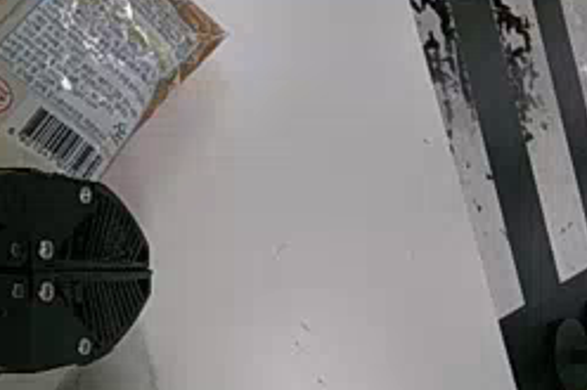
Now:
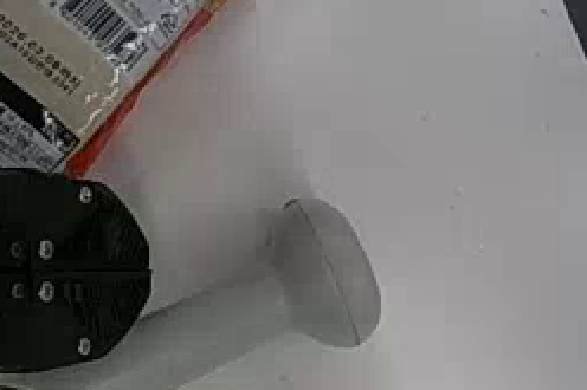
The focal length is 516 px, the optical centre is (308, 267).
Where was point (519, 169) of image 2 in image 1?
[377, 298]
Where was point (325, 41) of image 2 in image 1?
[181, 159]
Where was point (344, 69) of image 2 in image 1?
[198, 190]
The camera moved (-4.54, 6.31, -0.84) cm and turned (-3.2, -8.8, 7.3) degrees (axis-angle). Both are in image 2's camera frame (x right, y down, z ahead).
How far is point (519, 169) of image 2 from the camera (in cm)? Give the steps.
In image 1: (377, 298)
Lens distortion: small
Corrected for the turn = (377, 298) rotated by (3.2, 8.8, -7.3) degrees = (461, 255)
Parallax in y = 255 - 169 = 86 px
Pixels from centre = 255 - 267 = -12 px
Depth = (focal length * move down - pixels from centre * move ahead) / parallax = (516 * 6.31 - (-12) * (-0.84)) / 86 = (3255.96 - 10.08) / 86 = 3245.88 / 86 = 37.7 cm
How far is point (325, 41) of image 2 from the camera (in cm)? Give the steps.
In image 1: (181, 159)
Lens distortion: small
Corrected for the turn = (181, 159) rotated by (3.2, 8.8, -7.3) degrees = (247, 144)
Parallax in y = 144 - 41 = 103 px
Pixels from centre = 144 - 267 = -123 px
Depth = (focal length * move down - pixels from centre * move ahead) / parallax = (516 * 6.31 - (-123) * (-0.84)) / 103 = (3255.96 - 103.32) / 103 = 3152.64 / 103 = 30.6 cm
